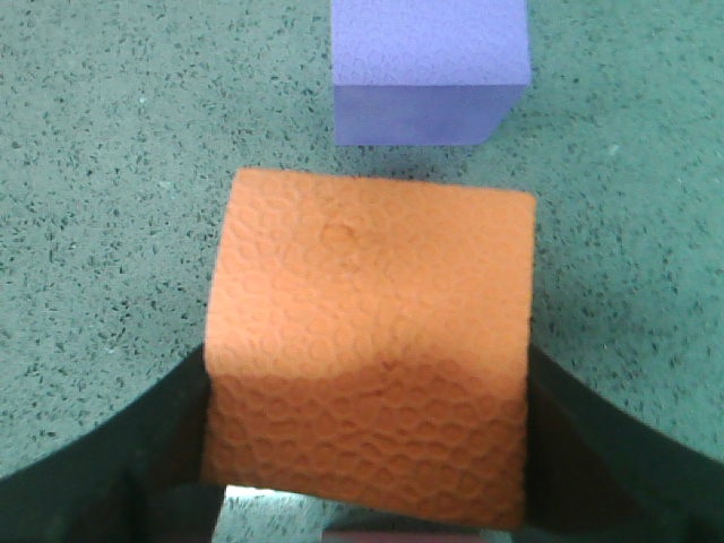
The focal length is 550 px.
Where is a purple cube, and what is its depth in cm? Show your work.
Pixel: (431, 72)
Endpoints: (334, 72), (529, 72)
Apparent size = 529 - 334 = 195 px
True size ≈ 5.9 cm
Distance from the camera = focal length · true size / apparent size = 550 · 5.9 / 195 = 16.6 cm
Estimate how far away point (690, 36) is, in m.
0.238
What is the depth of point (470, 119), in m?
0.197
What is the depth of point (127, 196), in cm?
22.1
